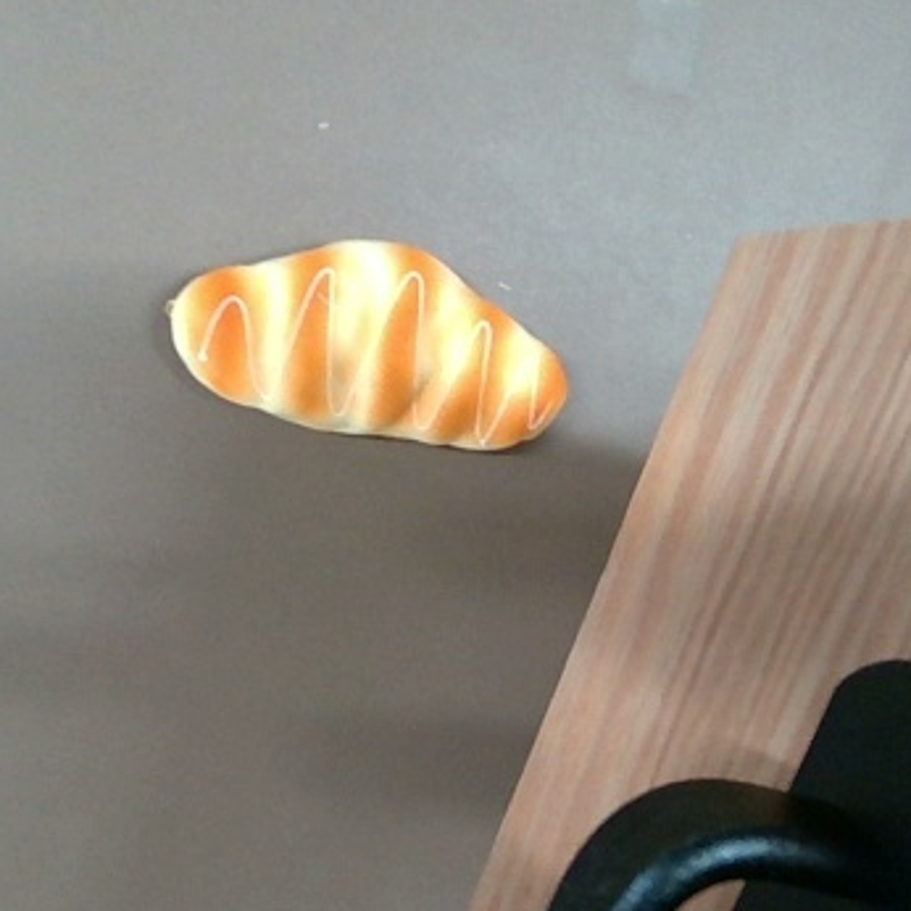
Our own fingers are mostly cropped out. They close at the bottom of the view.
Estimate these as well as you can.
fingertip approach distance the toy croissant:
6.9 inches.
the toy croissant in-plane gripper correction:
Right by 1.1 inches, up by 3.8 inches.
